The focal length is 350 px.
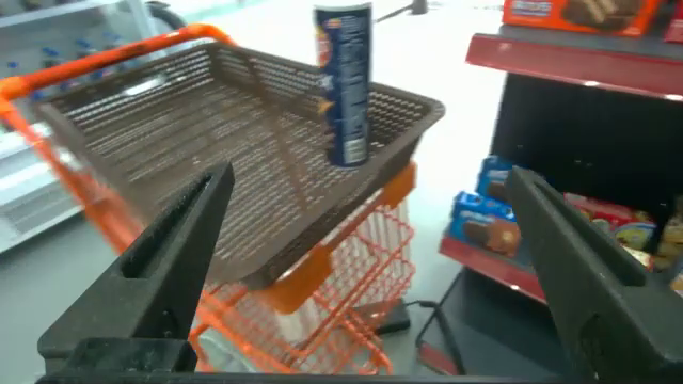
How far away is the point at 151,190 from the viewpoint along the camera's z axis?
1.529ft

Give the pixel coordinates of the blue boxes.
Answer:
(486, 218)

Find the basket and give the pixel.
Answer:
(160,117)

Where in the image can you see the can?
(344, 86)
